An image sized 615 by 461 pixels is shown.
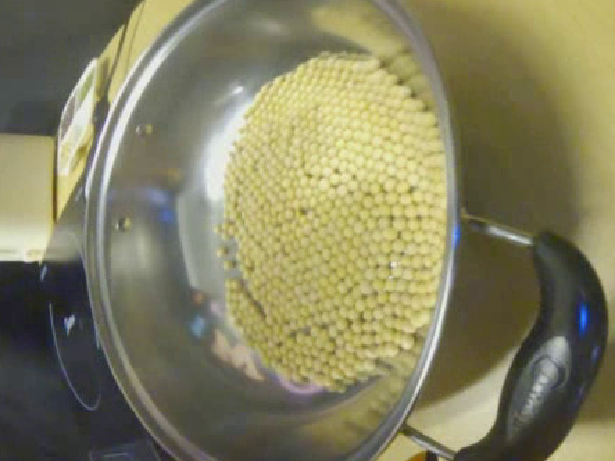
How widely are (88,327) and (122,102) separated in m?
0.25

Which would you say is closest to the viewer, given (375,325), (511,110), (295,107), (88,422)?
(511,110)

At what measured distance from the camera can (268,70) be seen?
26.6 cm

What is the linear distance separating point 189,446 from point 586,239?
0.766ft

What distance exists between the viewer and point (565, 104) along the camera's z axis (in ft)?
0.53

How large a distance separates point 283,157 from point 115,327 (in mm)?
163

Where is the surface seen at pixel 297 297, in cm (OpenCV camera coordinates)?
(-0.6, 4.2, 24.9)

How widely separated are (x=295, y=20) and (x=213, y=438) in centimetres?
26.2

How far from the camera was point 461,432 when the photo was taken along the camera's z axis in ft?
0.60

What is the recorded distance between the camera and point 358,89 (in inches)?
8.86

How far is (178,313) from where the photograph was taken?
0.29 metres

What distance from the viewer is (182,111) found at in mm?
282

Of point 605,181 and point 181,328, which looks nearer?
point 605,181

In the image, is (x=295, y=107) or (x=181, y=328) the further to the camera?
(x=181, y=328)

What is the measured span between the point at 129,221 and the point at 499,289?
241mm

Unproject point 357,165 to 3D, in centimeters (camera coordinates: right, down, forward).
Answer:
(2.4, -3.7, 22.6)

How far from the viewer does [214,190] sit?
0.986 ft

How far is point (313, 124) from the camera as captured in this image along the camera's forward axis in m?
0.25

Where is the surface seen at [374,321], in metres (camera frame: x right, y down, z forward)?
(0.032, 0.051, 0.214)

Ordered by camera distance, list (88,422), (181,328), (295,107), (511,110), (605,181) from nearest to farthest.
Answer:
(605,181), (511,110), (295,107), (181,328), (88,422)

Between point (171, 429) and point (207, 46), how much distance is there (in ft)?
0.83

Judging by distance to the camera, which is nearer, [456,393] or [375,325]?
[456,393]

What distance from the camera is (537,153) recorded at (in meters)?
0.17
